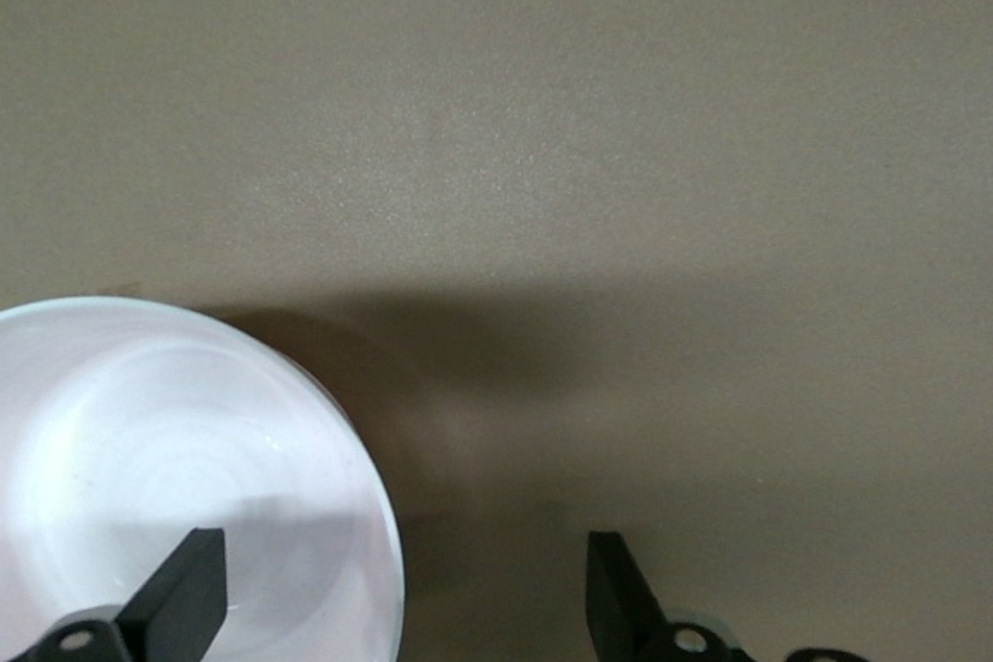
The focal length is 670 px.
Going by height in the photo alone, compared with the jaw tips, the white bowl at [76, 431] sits higher.
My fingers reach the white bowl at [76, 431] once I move 0.088 metres to the left, 0.026 metres up and 0.012 metres forward.
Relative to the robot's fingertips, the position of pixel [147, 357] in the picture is higher.
